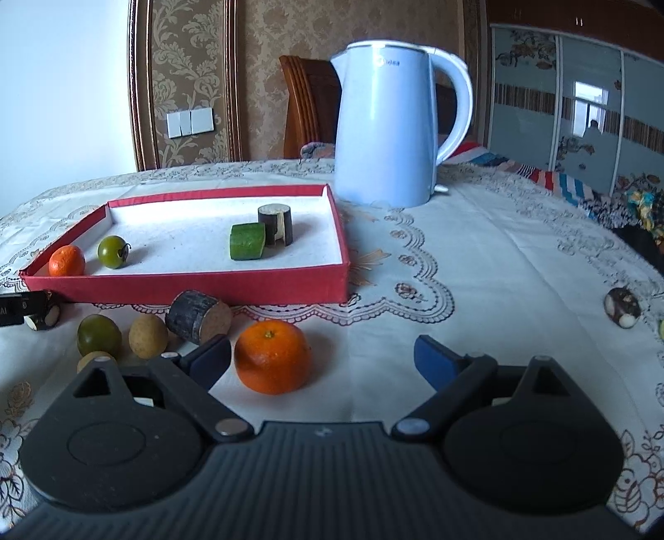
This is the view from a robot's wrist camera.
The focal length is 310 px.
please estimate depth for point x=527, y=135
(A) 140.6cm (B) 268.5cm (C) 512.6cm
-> B
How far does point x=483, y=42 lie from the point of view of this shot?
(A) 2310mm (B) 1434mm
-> A
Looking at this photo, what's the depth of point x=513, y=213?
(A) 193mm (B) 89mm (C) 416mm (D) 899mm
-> C
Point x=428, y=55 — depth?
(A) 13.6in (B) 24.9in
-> A
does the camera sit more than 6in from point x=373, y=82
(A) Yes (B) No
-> A
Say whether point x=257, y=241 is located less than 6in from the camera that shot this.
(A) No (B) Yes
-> A
